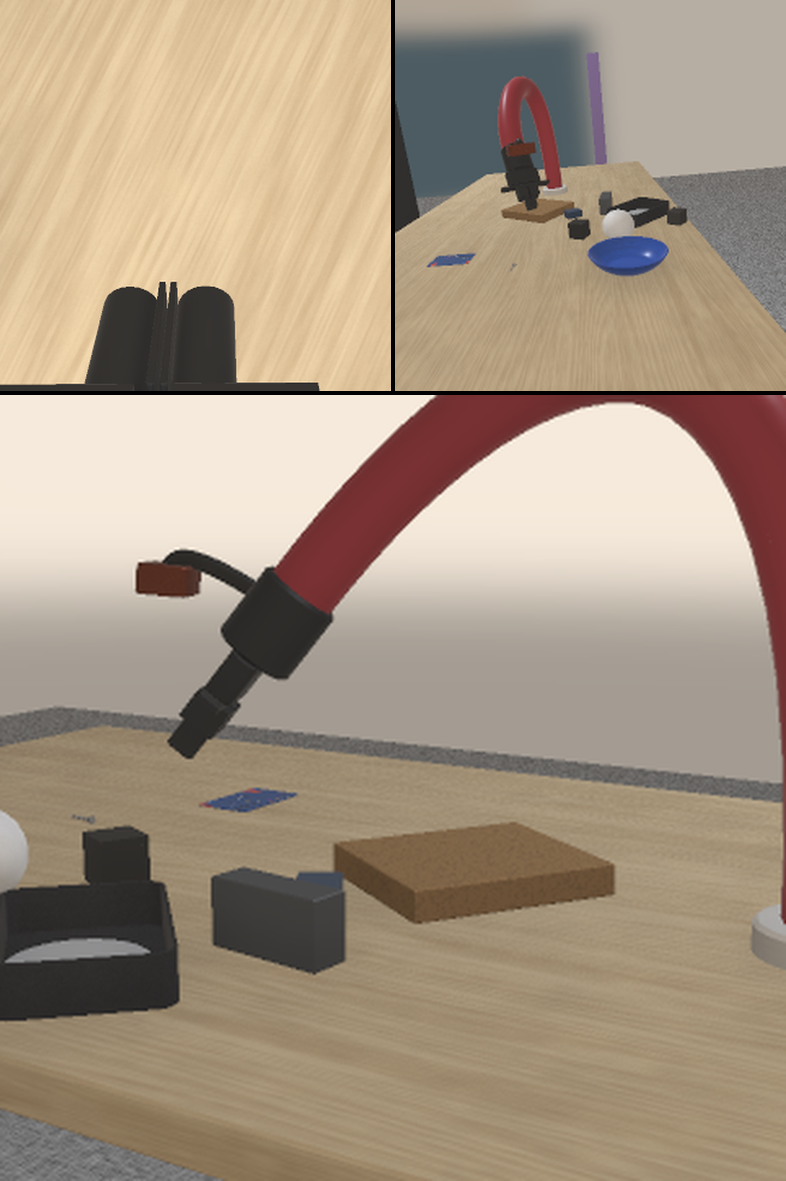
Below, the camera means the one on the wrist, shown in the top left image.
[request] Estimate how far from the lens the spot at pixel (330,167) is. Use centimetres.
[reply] Approx. 20.0 centimetres
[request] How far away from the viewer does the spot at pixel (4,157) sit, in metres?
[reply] Approx. 0.205 metres
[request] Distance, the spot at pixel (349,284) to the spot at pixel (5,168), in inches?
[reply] Approx. 4.7 inches
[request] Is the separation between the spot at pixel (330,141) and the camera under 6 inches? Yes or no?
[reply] No
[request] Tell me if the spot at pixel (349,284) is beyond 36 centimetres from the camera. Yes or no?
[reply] No
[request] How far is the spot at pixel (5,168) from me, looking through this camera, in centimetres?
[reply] Approx. 20.4 centimetres
